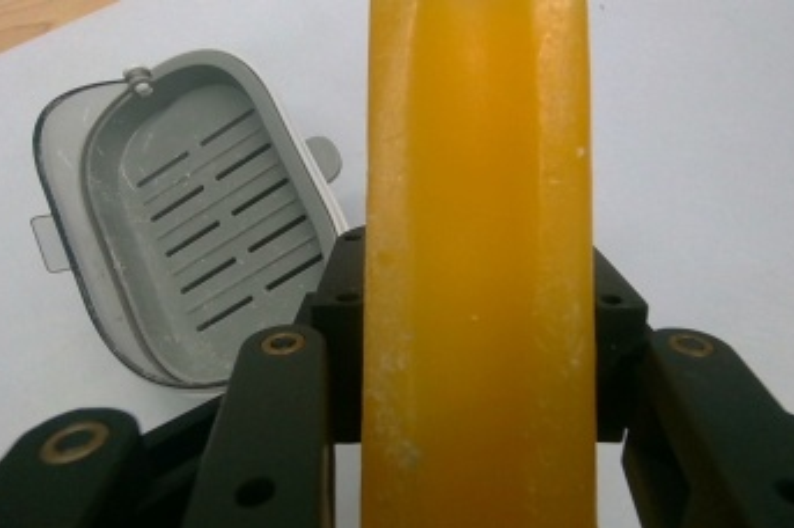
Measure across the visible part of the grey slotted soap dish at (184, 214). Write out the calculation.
Physical span ~ 8.7 cm
Opposite edges: (75, 273), (308, 160)
Apparent span = sqrt((308 - 75)**2 + (273 - 160)**2) = 259 px
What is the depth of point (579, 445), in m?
0.070
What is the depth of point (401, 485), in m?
0.070
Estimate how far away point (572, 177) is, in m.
0.074
